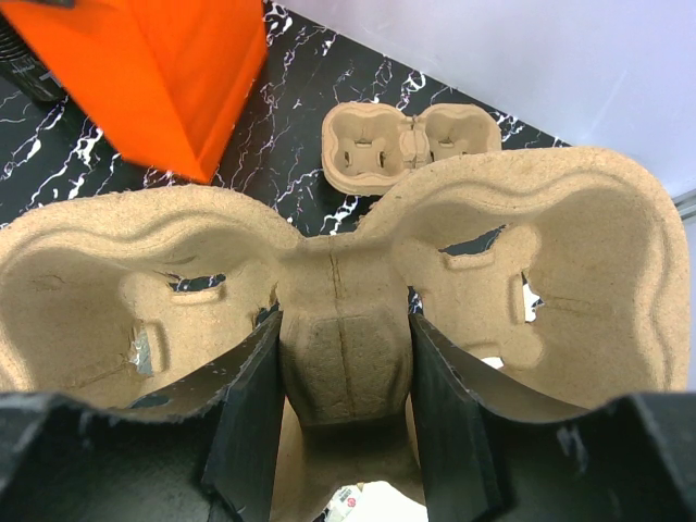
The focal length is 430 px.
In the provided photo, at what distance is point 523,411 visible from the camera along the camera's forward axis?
6.5 cm

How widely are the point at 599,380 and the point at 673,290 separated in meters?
0.037

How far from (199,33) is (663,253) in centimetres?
39.9

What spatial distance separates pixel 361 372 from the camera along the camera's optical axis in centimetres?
11.6

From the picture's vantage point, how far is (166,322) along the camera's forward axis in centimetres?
15.4

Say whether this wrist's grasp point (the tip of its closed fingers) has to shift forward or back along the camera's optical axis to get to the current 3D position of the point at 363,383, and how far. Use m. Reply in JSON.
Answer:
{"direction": "back", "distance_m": 0.032}

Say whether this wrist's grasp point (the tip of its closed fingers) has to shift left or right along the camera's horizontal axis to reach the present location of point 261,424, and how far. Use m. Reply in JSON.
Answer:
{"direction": "left", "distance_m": 0.020}

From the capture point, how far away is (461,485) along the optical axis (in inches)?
2.96

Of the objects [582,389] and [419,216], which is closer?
[419,216]

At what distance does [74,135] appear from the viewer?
51.9 centimetres

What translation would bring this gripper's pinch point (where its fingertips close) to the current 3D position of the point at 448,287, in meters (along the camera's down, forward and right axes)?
(-0.011, 0.014, 0.039)

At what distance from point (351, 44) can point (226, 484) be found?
634mm

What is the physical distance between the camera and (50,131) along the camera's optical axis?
51.6 cm

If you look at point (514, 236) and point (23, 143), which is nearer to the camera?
point (514, 236)

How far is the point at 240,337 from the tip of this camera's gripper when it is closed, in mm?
40

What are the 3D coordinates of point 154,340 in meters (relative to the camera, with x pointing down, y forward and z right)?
(0.027, 0.153, -0.071)

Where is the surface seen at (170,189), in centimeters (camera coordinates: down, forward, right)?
(-2.0, 10.9, -4.7)

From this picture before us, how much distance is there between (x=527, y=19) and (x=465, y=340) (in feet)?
1.481

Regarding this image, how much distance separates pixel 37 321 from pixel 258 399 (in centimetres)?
8.0

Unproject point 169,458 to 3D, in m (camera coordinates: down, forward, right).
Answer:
(0.024, 0.053, -0.023)

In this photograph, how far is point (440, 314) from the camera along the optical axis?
0.537 feet

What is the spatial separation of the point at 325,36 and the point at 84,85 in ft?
1.126

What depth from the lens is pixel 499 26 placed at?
1.604ft

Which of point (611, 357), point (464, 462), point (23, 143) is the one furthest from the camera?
point (23, 143)

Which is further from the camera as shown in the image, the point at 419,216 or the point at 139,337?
the point at 139,337

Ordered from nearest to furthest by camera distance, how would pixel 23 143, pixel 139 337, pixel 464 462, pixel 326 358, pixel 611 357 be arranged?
pixel 464 462 < pixel 326 358 < pixel 611 357 < pixel 139 337 < pixel 23 143

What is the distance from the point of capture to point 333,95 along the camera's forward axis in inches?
22.75
